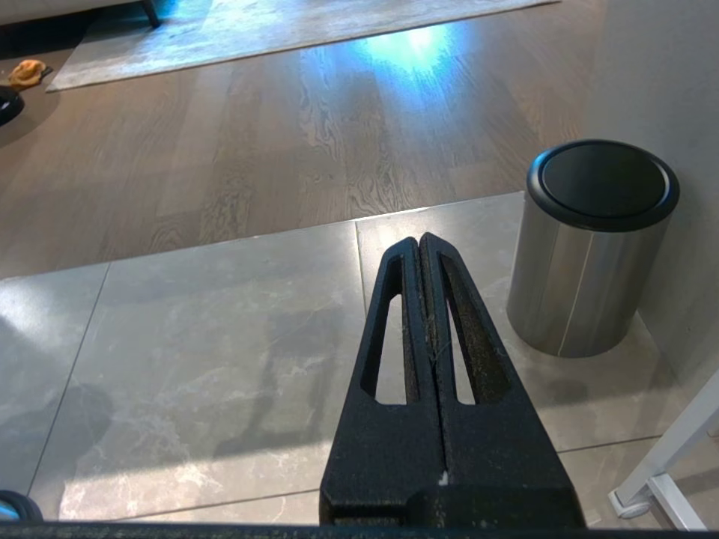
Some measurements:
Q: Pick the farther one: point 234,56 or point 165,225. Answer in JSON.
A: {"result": "point 234,56"}
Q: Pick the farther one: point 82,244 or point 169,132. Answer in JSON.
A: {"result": "point 169,132"}
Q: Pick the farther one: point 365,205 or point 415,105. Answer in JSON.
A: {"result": "point 415,105"}
